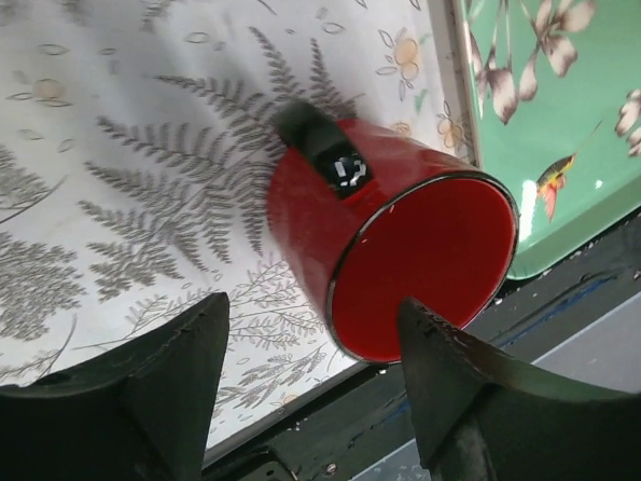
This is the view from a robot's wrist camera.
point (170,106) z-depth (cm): 17.5
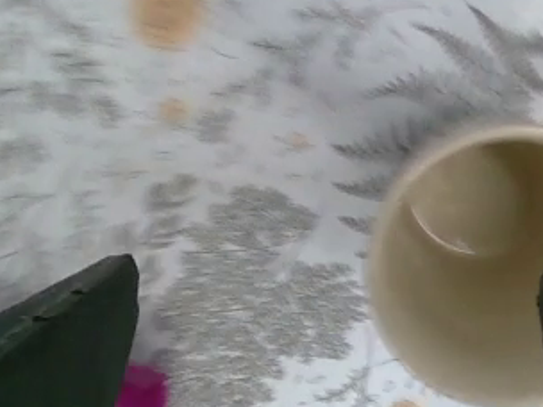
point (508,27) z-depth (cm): 32.3
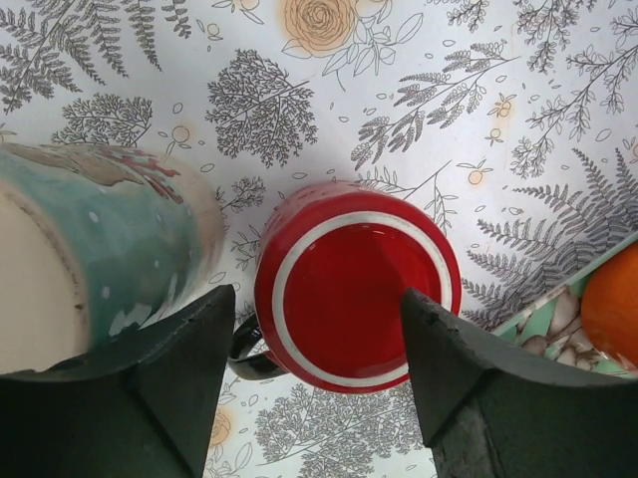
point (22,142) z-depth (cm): 20.5
